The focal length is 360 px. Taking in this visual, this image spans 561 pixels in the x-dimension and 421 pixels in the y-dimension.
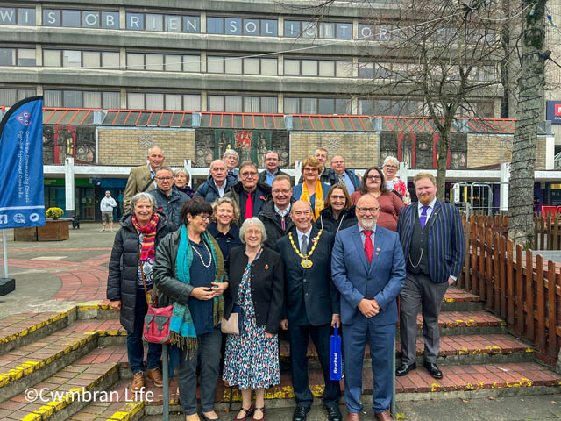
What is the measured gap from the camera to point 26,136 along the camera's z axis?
5.50m

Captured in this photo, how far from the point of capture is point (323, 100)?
30.7 metres

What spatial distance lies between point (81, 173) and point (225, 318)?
66.7 ft

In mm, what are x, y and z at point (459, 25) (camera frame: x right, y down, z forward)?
(3352, -3450, 6734)

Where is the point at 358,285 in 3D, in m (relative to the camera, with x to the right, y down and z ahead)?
(0.71, 0.68, 3.29)

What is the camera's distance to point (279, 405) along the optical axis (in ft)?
12.0

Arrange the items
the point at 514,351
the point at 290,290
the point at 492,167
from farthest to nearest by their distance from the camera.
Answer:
the point at 492,167, the point at 514,351, the point at 290,290

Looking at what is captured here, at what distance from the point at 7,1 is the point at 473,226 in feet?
120

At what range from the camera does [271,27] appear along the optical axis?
30469mm

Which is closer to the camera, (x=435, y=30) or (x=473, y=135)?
(x=435, y=30)

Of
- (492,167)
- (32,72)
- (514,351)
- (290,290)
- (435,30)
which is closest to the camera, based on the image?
(290,290)

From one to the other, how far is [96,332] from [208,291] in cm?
201

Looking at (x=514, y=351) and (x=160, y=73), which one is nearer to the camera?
(x=514, y=351)

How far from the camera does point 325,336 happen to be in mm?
3418

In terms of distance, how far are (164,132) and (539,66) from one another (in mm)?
20559

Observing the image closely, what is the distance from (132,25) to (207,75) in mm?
7244

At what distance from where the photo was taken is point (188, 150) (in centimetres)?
2312

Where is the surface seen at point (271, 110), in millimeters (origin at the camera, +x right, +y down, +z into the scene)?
(-782, -8451, 30594)

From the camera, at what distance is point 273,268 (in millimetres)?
3303

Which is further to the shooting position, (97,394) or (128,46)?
(128,46)

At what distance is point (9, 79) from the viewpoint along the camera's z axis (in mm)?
27797

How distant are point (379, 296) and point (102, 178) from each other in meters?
24.2

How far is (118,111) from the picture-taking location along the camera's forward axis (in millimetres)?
24469
